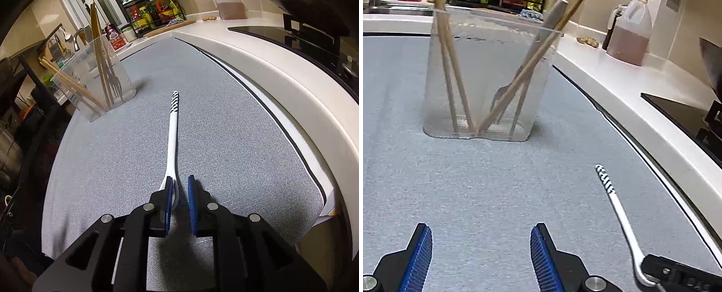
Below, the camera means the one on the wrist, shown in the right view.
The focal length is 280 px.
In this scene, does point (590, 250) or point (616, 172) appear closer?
point (590, 250)

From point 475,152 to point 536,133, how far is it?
110mm

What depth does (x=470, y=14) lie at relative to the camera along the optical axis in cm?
26.2

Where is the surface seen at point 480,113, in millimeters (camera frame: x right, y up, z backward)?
(-75, 40, -338)

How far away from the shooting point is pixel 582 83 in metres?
0.60

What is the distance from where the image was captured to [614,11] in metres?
0.91

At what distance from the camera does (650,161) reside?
0.43m

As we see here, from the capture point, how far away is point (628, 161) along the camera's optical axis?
16.48 inches

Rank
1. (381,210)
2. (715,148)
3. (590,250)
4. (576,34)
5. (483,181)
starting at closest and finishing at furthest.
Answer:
1. (381,210)
2. (590,250)
3. (483,181)
4. (715,148)
5. (576,34)

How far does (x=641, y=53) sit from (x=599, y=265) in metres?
0.87

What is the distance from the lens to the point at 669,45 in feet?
3.30

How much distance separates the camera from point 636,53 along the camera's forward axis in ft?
3.00

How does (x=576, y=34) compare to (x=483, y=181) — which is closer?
(x=483, y=181)

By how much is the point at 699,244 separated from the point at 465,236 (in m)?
0.29

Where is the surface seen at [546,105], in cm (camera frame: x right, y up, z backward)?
(0.8, 7.1, -49.6)

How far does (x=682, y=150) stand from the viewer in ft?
1.30

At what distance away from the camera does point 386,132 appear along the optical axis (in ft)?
0.99

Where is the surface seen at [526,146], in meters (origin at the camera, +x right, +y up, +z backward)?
(-0.022, -0.001, -0.370)

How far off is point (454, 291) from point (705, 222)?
0.34 metres

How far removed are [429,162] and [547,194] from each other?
5.25 inches

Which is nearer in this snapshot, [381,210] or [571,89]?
[381,210]

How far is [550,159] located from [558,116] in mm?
136

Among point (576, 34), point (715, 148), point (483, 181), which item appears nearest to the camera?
point (483, 181)
